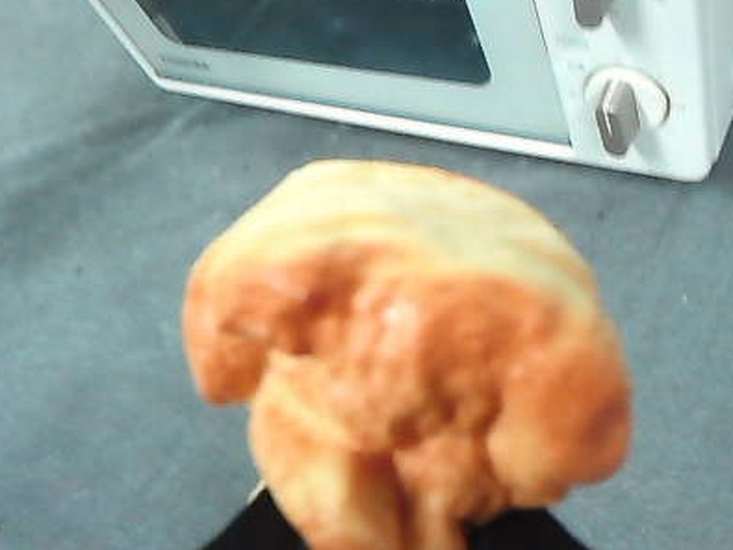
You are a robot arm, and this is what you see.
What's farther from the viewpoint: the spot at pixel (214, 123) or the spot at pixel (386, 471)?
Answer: The spot at pixel (214, 123)
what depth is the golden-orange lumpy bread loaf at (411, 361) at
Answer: ~79 mm
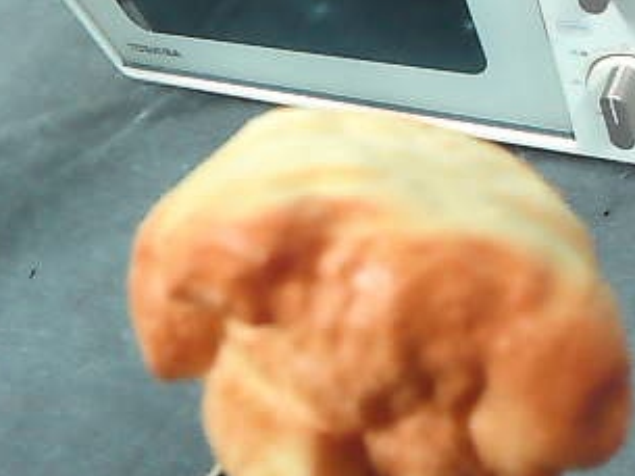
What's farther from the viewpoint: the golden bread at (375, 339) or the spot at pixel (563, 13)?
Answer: The spot at pixel (563, 13)
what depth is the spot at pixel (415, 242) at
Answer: ~82 mm
